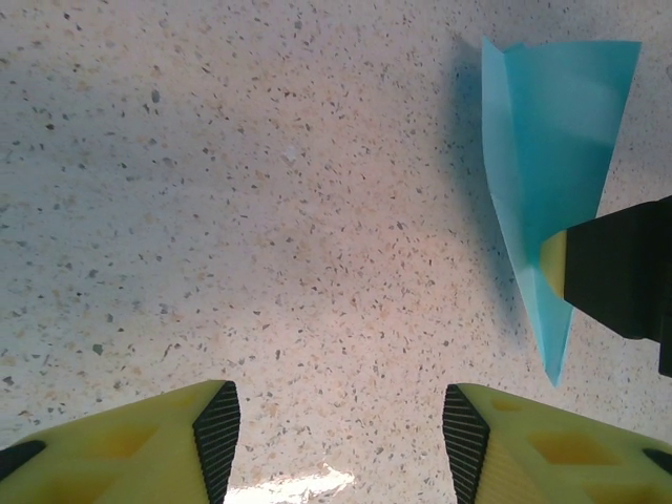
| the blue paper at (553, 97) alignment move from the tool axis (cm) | right by 13 / up by 4 |
